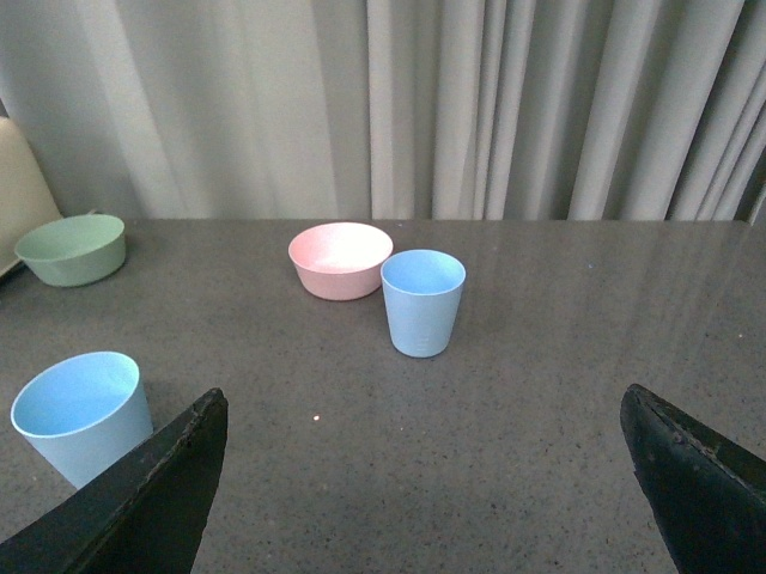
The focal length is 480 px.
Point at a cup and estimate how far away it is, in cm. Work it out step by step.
Location: (424, 280)
Edge pixels: (423, 250), (423, 356)
Apparent size = 356 - 250 = 106 px
Actual size ≈ 10.4 cm
Depth = focal length · actual size / apparent size = 480 · 10.4 / 106 = 47.1 cm
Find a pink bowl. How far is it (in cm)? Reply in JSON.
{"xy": [339, 257], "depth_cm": 60.9}
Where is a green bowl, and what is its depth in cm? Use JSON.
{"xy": [65, 263], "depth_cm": 55.4}
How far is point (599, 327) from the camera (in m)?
0.50
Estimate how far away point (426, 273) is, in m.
0.47
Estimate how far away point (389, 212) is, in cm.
71.2
